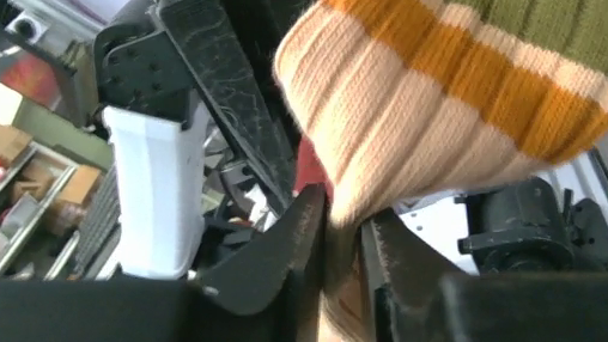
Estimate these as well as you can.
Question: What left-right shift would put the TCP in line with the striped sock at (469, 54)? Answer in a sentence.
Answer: The horizontal offset in the image from the tool tip to the striped sock at (469, 54) is 1.2 inches right.

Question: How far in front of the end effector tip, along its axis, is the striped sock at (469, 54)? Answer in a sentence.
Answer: The along-axis distance from the fingertips to the striped sock at (469, 54) works out to 0.3 inches.

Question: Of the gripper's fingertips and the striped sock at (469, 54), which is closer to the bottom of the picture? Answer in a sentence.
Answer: The gripper's fingertips are closer to the bottom edge than the striped sock at (469, 54).

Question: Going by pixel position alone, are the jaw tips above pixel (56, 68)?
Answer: No.

